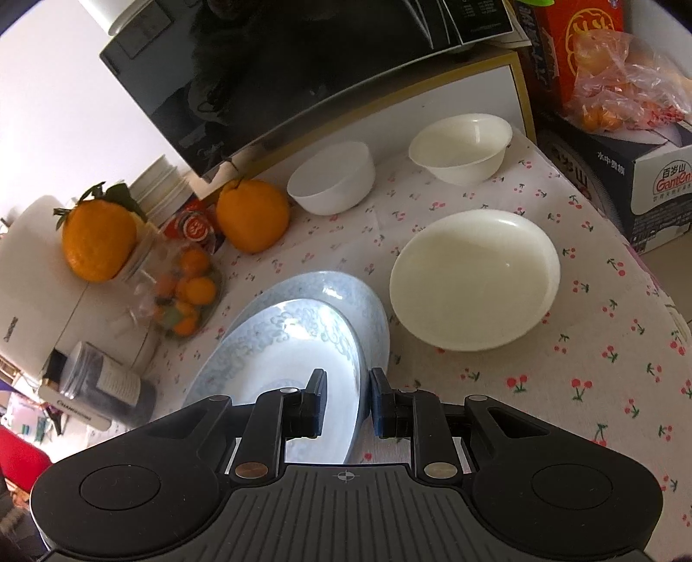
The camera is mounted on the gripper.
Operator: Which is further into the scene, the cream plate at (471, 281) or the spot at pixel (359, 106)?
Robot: the spot at pixel (359, 106)
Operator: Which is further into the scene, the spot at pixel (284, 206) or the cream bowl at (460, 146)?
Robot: the spot at pixel (284, 206)
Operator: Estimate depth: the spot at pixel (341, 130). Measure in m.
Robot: 0.395 m
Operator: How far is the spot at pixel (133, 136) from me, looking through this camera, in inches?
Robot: 14.5 in
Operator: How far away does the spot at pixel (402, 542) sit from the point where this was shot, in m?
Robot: 0.039 m
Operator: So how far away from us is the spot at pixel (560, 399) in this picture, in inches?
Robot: 6.3 in
